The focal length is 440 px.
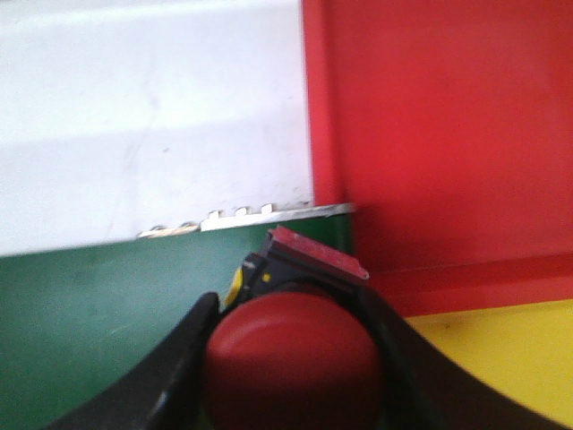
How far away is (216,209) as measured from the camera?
292mm

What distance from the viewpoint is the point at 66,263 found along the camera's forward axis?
21.7cm

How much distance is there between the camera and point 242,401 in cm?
8.2

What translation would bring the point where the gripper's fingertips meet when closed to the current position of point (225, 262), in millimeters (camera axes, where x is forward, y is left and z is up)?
(102, 32, 3)

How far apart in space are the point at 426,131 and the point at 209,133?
5.76 inches

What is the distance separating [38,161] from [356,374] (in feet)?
0.916

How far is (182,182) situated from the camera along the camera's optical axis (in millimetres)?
293

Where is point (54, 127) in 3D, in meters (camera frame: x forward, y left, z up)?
(0.294, 0.152, 0.051)

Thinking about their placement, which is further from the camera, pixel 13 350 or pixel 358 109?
pixel 358 109

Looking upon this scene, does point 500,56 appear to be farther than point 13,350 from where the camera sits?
Yes

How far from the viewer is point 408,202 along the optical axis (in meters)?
0.292

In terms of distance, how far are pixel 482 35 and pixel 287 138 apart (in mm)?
151

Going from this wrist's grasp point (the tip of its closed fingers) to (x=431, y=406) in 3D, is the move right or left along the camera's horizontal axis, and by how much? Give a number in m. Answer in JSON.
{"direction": "right", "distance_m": 0.019}

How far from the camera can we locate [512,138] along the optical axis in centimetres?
30.0

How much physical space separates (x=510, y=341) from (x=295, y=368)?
0.260 meters

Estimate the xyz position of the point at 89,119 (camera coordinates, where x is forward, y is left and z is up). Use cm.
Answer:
(29.5, 12.9, 5.7)

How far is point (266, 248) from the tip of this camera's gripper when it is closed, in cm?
2.2

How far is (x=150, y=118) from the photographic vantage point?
0.296 m

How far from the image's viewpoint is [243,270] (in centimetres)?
11.8

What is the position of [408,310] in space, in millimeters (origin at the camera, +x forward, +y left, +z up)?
(257, -73, -61)

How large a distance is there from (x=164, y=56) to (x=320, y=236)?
0.560 feet

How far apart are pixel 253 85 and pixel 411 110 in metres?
0.108

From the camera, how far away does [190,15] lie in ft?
0.989

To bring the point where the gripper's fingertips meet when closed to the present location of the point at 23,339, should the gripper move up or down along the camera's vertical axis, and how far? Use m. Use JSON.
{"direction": "down", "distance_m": 0.033}

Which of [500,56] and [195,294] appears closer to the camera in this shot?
[195,294]
